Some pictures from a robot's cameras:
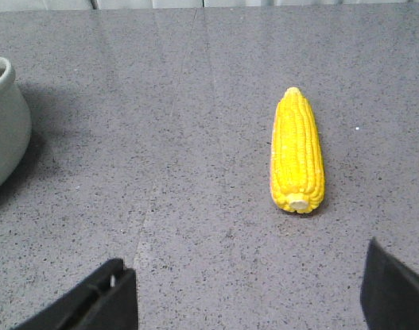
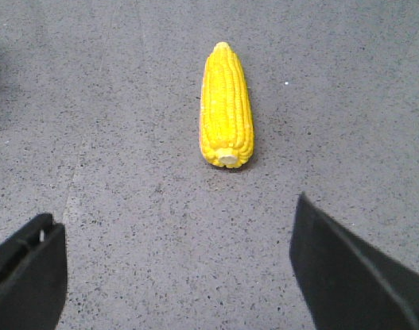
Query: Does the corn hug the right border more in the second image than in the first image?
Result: No.
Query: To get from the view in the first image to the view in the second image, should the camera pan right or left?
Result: Right.
